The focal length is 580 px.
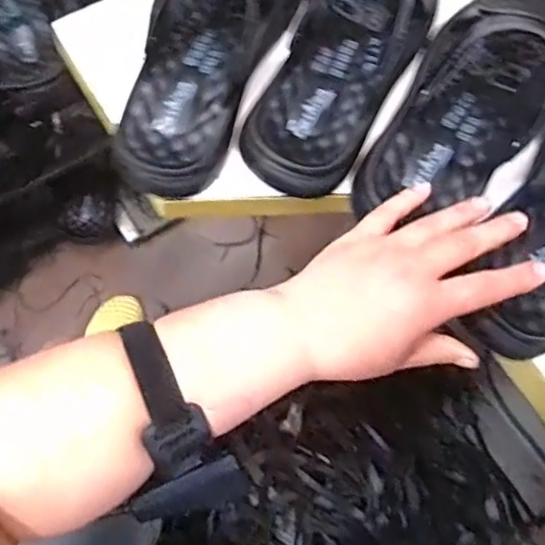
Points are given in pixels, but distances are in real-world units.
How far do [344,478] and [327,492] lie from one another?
1.29 inches

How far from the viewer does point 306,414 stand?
2.855 ft

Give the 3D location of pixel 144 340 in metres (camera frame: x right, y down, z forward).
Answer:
(-0.076, 0.036, 0.337)

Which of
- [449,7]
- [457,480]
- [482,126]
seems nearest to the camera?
[482,126]

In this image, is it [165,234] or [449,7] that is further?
[165,234]

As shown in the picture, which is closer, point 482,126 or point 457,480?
point 482,126

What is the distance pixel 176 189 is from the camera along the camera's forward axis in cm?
42.9

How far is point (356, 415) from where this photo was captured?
3.084 feet

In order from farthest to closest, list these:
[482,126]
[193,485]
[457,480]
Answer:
[457,480] → [482,126] → [193,485]

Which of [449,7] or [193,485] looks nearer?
[193,485]

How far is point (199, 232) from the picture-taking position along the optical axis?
45.44 inches

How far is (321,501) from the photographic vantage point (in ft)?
2.63

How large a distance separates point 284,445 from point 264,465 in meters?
0.04

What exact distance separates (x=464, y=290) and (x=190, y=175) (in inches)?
7.82

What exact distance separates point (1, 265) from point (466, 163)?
0.84m

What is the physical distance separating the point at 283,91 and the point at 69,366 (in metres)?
0.26

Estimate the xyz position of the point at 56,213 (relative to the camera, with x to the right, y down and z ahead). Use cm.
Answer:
(-39.2, -11.0, 99.5)

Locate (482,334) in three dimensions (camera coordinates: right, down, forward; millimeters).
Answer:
(138, 36, 429)

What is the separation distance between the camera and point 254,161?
0.43 m

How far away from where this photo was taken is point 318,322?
14.09 inches

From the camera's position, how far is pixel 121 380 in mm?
323

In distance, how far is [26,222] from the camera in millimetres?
976
